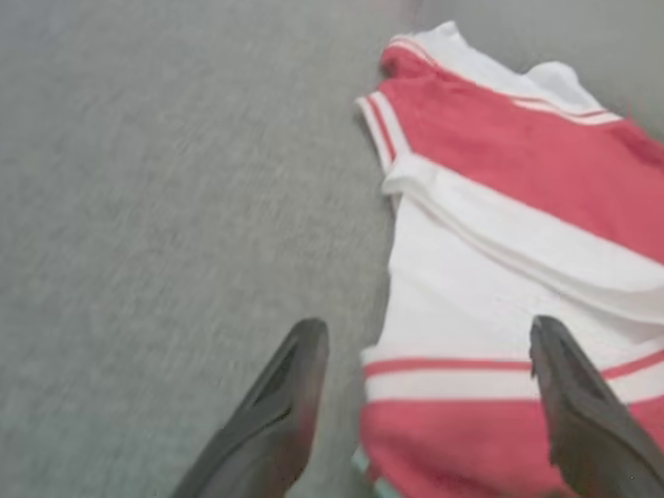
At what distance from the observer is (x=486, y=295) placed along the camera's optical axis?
0.530ft

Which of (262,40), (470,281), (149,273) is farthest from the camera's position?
(262,40)

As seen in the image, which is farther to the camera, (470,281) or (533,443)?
(470,281)

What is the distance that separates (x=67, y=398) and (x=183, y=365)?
0.02 meters

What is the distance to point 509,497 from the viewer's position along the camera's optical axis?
0.390ft

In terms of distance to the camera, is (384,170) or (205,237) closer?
(205,237)

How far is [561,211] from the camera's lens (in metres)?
0.21

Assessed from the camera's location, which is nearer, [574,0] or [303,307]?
[303,307]

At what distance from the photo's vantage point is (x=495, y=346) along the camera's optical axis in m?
0.14

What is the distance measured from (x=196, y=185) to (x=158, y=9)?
0.11m

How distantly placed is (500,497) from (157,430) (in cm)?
8.3

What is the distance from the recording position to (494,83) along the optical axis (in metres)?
0.28

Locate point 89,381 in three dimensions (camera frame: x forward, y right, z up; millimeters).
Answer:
(121, -53, -30)

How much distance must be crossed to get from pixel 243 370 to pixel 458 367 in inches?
2.20

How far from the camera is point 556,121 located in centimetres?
27.2

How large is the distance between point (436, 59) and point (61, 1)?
0.17 m

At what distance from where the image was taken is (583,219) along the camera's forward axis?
0.21 m

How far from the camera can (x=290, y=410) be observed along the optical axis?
8.3 cm

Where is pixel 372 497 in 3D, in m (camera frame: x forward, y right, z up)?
(0.118, 0.009, -0.059)

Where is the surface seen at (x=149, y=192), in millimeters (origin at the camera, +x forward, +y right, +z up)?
(160, -51, 16)

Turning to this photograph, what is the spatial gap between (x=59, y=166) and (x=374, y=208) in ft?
0.31

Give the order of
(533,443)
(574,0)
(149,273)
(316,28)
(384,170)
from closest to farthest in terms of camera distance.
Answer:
(533,443) → (149,273) → (384,170) → (316,28) → (574,0)

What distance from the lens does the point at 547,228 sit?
7.21 inches
